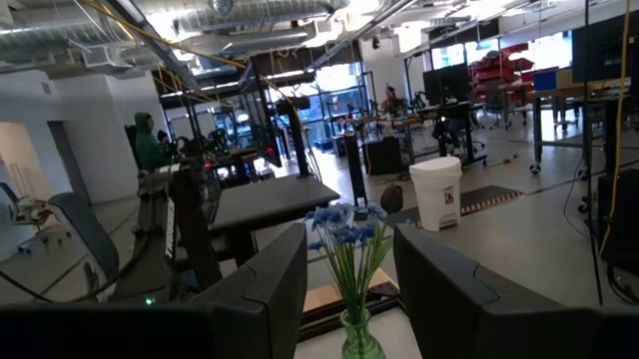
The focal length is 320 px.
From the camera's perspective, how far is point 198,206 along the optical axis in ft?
1.768

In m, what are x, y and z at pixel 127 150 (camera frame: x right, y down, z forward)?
(-3.361, -0.531, 5.523)

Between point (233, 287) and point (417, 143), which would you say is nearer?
point (233, 287)

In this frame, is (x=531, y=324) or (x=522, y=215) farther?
(x=522, y=215)

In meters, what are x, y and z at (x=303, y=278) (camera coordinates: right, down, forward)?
(-0.006, 0.028, 0.092)

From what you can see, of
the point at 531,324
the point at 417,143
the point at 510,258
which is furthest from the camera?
the point at 417,143

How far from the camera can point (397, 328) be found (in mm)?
657

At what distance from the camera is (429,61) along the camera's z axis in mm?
5482

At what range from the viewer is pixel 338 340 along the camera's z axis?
25.80 inches

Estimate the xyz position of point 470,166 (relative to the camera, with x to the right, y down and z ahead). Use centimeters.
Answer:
(217.8, -22.1, 477.2)

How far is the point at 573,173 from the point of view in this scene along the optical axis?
3625mm

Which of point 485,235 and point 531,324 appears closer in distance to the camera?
point 531,324

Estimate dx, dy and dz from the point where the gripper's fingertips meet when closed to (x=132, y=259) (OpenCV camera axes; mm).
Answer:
(-232, 73, 264)

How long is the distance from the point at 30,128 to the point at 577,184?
23.974 feet

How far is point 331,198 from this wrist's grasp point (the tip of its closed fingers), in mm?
1077

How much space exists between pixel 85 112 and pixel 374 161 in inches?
191.85

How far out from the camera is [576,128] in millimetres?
3967

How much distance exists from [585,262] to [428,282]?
104.98 inches

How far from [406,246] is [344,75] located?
5.790m

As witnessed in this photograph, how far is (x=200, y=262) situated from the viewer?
0.563m

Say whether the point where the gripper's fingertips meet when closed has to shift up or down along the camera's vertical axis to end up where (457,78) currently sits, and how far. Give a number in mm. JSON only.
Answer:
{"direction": "up", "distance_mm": 1376}

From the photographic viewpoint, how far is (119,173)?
18.254 ft

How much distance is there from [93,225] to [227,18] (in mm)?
3413

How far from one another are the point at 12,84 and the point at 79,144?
1152 millimetres

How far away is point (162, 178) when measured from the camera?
457 mm

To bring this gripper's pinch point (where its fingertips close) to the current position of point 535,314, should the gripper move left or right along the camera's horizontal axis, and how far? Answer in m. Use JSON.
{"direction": "right", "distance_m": 0.020}

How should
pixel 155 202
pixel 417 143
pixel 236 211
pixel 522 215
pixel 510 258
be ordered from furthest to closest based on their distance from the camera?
pixel 417 143 → pixel 522 215 → pixel 510 258 → pixel 236 211 → pixel 155 202
